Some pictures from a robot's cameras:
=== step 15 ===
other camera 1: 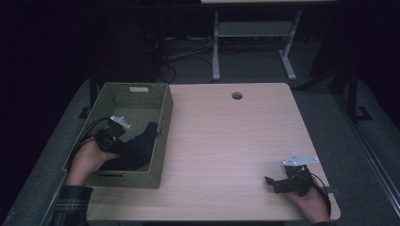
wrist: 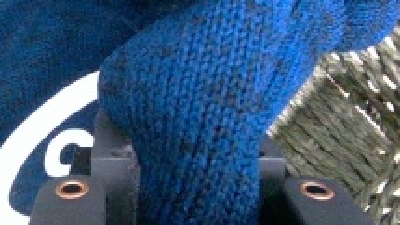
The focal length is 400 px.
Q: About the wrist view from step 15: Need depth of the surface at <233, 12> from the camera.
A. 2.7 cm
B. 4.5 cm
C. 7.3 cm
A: C.
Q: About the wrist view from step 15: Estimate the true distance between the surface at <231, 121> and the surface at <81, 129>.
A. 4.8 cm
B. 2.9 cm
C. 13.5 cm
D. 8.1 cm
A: D.
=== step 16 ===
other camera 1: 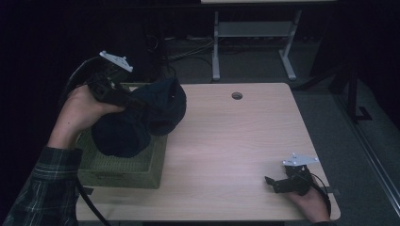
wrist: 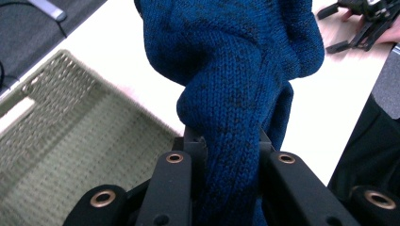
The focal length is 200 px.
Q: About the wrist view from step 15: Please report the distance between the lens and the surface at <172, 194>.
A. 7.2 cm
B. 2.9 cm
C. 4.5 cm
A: A.
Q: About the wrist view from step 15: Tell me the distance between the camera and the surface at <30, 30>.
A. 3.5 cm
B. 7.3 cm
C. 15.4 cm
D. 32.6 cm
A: C.
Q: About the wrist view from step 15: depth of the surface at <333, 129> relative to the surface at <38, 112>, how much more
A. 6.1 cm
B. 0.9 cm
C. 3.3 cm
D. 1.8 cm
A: A.
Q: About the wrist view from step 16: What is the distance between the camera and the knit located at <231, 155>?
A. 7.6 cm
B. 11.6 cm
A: A.
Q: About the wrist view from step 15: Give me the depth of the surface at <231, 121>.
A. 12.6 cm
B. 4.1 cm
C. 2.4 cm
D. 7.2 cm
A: D.
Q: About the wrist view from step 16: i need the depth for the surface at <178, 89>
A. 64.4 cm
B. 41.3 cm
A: B.
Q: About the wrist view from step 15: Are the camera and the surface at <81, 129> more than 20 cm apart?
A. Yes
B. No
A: B.
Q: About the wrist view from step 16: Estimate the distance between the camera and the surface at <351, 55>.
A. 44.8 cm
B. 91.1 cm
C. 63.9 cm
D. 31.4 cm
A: A.
